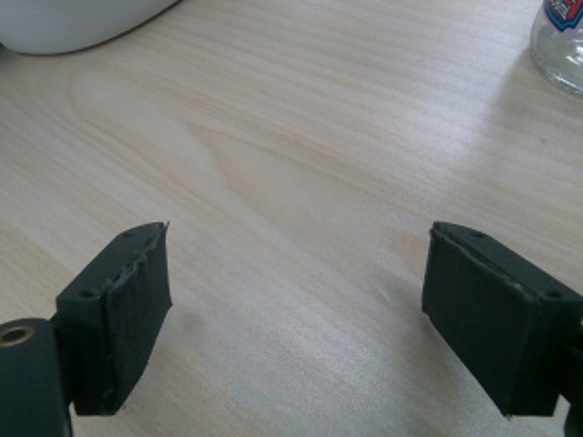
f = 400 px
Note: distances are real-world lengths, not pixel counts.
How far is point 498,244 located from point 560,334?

about 2.0 cm

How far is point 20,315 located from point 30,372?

about 7.7 cm

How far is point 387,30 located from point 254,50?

about 6.3 cm

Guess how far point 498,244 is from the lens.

about 8.0 cm

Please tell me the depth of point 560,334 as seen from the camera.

about 6.5 cm

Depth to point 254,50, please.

about 18.0 cm

